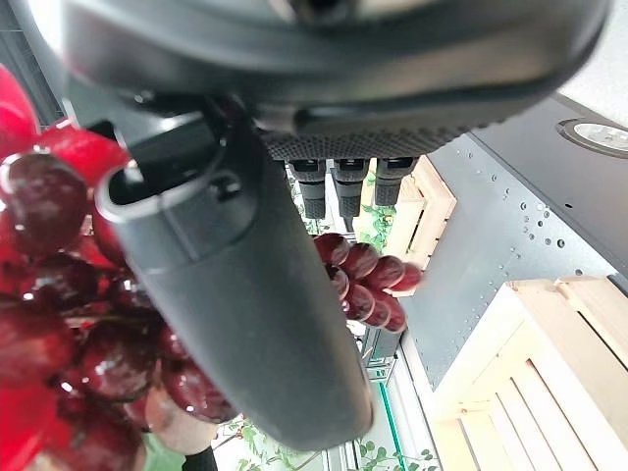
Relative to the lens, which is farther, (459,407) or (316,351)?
(459,407)

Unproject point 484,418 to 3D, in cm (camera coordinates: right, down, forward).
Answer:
(33.6, 34.2, 57.5)

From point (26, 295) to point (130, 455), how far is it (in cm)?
6.3

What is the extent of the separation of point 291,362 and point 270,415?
0.017 m

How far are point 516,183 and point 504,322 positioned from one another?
23.4 cm

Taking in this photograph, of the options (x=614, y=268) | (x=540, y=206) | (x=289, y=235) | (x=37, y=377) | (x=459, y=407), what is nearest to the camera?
(x=289, y=235)

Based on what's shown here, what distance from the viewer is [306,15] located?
4.1cm

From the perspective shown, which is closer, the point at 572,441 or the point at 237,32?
the point at 237,32

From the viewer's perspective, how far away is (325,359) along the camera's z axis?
6.9 centimetres

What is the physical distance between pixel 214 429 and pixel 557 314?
1.193 ft

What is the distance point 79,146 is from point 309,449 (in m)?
0.121

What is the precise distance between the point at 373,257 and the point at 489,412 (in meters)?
0.621

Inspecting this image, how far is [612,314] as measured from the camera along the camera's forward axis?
1.025ft

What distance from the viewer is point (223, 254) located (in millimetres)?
52

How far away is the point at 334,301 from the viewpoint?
0.237ft

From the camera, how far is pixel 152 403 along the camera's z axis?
104 millimetres

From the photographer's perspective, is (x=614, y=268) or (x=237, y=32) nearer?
(x=237, y=32)

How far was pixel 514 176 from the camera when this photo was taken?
48.3 centimetres

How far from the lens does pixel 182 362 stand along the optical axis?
100mm

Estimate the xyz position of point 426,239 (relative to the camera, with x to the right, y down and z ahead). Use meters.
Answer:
(0.274, -0.009, 0.709)

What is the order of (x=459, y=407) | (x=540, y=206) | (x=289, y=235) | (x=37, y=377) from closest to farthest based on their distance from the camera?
(x=289, y=235)
(x=37, y=377)
(x=540, y=206)
(x=459, y=407)

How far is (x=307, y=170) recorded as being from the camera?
130 millimetres

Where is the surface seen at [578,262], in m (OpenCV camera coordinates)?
(0.348, 0.025, 0.384)
